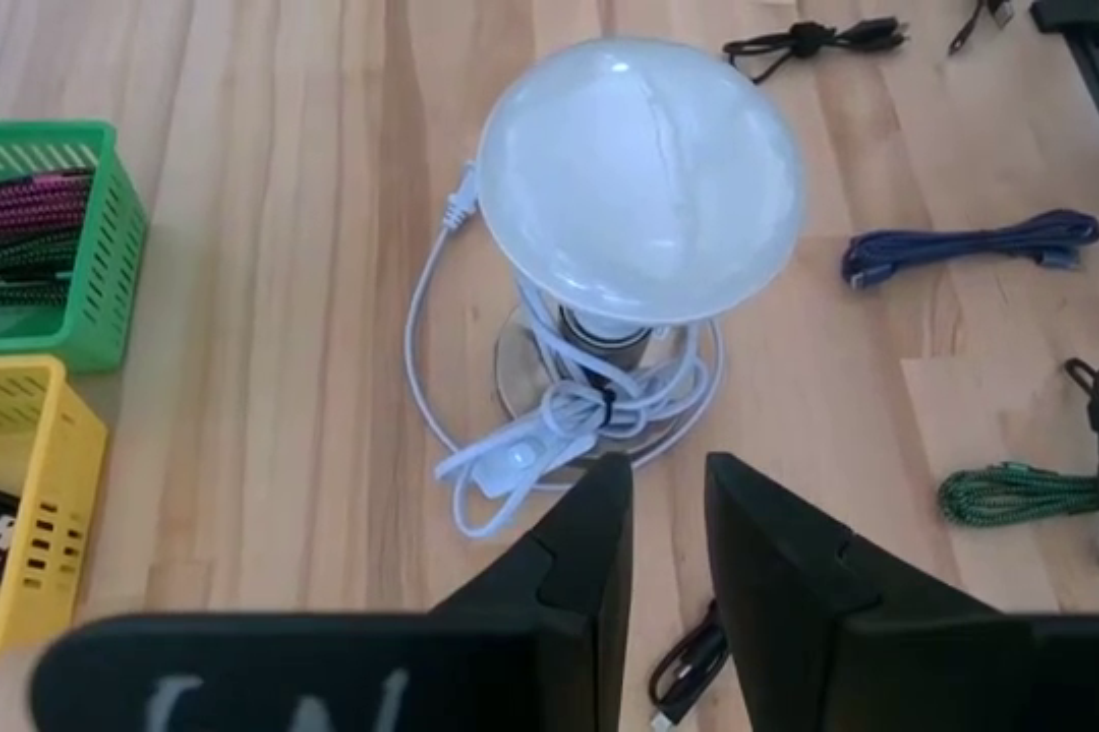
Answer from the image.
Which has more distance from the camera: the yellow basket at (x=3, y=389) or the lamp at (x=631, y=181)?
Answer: The yellow basket
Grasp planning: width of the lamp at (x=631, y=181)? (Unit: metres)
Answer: ~0.17 metres
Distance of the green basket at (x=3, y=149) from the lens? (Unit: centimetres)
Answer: ~30 centimetres
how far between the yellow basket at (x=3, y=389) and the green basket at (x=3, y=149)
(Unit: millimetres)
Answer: ~117 millimetres
